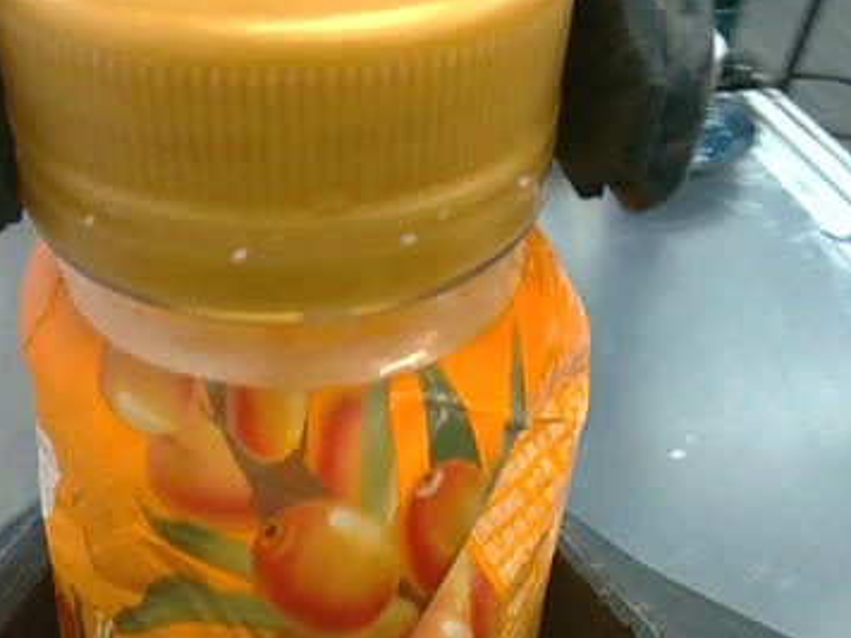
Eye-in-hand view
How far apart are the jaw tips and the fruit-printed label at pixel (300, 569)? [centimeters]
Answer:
6.9
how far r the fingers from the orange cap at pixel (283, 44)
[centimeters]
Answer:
10.1
